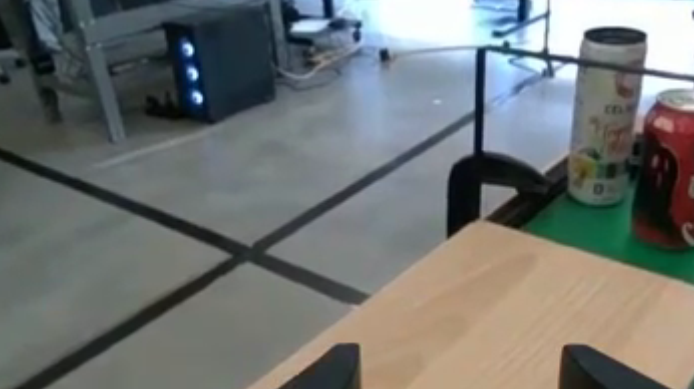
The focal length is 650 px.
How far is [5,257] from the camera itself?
2.305m

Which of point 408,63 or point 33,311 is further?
point 408,63

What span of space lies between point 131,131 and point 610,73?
308.4 cm

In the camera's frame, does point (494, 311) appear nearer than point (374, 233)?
Yes

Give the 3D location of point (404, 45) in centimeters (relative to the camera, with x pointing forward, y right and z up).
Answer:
(425.3, 37.8, 94.6)

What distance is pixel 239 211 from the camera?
2.439 m

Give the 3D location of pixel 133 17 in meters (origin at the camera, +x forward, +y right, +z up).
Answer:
(3.172, -0.974, 0.808)

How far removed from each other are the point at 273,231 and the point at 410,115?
121.5 centimetres

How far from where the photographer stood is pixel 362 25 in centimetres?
447.9

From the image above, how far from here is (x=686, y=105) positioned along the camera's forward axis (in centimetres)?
51.4

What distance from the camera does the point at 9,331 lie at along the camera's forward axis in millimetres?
1894

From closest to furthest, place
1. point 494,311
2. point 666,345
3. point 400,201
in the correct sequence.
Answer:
point 666,345, point 494,311, point 400,201

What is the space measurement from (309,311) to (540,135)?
1.516m

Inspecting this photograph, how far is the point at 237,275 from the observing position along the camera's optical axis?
202.6 centimetres

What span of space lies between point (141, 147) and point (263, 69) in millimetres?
747

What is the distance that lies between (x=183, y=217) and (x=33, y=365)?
0.821 meters

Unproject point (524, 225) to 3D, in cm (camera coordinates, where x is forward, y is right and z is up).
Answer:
(60.5, 16.9, -3.0)

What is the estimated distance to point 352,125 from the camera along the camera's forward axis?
316.6 centimetres

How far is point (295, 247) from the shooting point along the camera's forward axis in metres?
2.145

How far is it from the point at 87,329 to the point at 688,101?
173.8cm

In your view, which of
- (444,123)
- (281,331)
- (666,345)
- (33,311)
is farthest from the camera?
(444,123)

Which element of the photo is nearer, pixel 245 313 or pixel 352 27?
pixel 245 313

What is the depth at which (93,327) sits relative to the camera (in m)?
1.865
